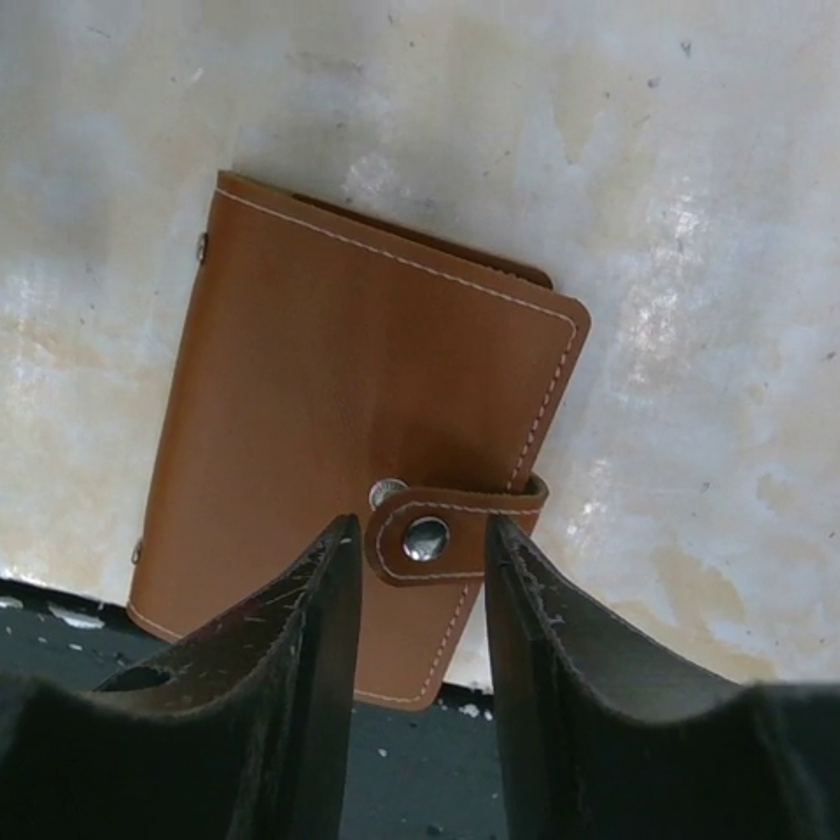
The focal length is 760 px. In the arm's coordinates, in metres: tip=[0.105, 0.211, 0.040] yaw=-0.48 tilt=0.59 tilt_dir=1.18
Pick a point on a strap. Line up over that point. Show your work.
Strap: at (466, 508)
Where the gripper would land: (424, 523)
Error right in the image ≈ 0.008 m
Error up in the image ≈ 0.002 m
Image right, in the arm's axes = (cos(yaw), sin(yaw)) = (cos(-0.48), sin(-0.48)) = (0.887, -0.462)
Image up, in the arm's axes = (-sin(yaw), cos(yaw)) = (0.462, 0.887)
Move = error right * image right + error up * image up = 0.008 * (0.887, -0.462) + 0.002 * (0.462, 0.887) = (0.008, -0.002) m
Goal = tip + move = (0.105, 0.211) + (0.008, -0.002) = (0.113, 0.209) m
Distance to move = sqrt(0.008^2 + (-0.002)^2) = 0.008 m
Already lined up (within 0.02 m)? 0.008 < 0.02, so yes
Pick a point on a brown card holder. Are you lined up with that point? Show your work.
Brown card holder: at (384, 345)
Where the gripper would land: (424, 523)
Error right in the image ≈ -0.009 m
Error up in the image ≈ 0.034 m
Image right, in the arm's axes = (cos(yaw), sin(yaw)) = (cos(-0.48), sin(-0.48)) = (0.887, -0.462)
Image up, in the arm's axes = (-sin(yaw), cos(yaw)) = (0.462, 0.887)
Move = error right * image right + error up * image up = -0.009 * (0.887, -0.462) + 0.034 * (0.462, 0.887) = (0.008, 0.034) m
Goal = tip + move = (0.105, 0.211) + (0.008, 0.034) = (0.113, 0.245) m
Distance to move = sqrt(0.008^2 + 0.034^2) = 0.035 m
Lined up (within 0.02 m)? 0.035 >= 0.02, so no
